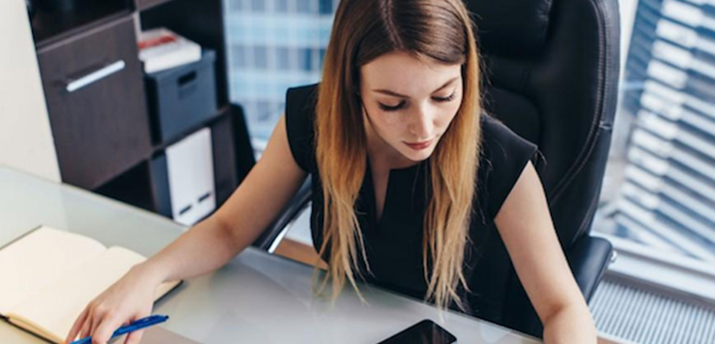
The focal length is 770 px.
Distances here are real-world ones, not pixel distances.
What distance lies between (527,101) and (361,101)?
345 mm

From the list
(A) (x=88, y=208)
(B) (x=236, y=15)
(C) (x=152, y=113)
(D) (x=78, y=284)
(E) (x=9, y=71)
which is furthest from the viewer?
(B) (x=236, y=15)

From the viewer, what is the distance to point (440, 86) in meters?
1.02

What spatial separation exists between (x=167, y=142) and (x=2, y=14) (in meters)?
0.69

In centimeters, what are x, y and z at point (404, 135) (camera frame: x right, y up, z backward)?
(6, 5, -105)

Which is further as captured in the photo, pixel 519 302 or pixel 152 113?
pixel 152 113

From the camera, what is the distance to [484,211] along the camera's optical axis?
1165 mm

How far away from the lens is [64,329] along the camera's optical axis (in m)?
1.07

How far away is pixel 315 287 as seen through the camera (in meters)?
1.18

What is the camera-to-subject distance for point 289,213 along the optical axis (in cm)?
136

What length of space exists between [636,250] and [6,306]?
6.05ft

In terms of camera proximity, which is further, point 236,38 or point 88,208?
point 236,38

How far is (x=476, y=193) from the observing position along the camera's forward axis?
1.16m

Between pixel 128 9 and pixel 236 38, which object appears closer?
pixel 128 9

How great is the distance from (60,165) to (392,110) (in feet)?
3.64

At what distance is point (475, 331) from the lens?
3.54 feet

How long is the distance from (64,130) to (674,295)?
5.67ft

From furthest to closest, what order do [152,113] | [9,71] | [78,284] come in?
[152,113] → [9,71] → [78,284]

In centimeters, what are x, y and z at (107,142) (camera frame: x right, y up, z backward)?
(-63, 7, -198)

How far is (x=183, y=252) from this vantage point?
117 centimetres

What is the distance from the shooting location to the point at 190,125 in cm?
227

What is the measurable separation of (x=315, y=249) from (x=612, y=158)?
1404 millimetres

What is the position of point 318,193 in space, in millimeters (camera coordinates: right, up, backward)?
(-63, -35, -1266)
